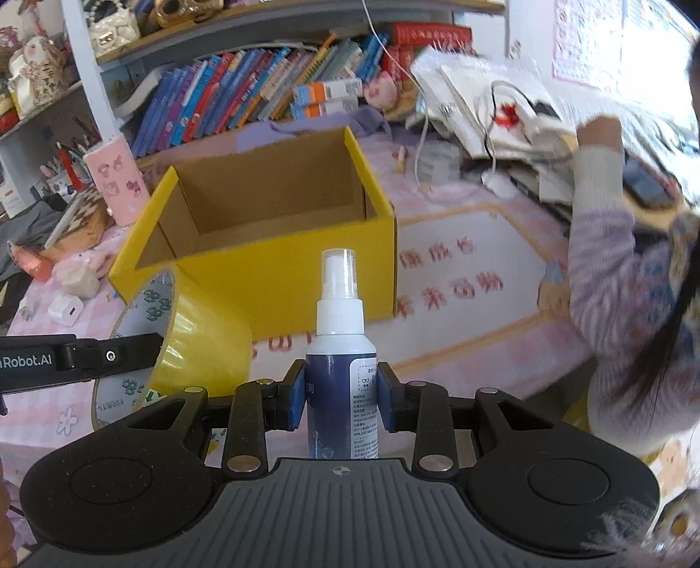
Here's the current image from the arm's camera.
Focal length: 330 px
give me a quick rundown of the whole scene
The gripper is holding a blue and white spray bottle in front of a cluttered desk with a pink checked cover. An open yellow box sits on the desk with a yellow rounded object in front of it, and a row of books and a pile of papers are behind. A person in a pale patterned top is partly visible on the right.
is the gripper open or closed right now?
The gripper is closed on a spray bottle.
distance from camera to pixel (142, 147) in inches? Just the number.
24.4
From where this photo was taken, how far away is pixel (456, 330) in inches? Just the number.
11.6
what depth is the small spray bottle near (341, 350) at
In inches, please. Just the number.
4.7
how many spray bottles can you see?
There is one spray bottle.
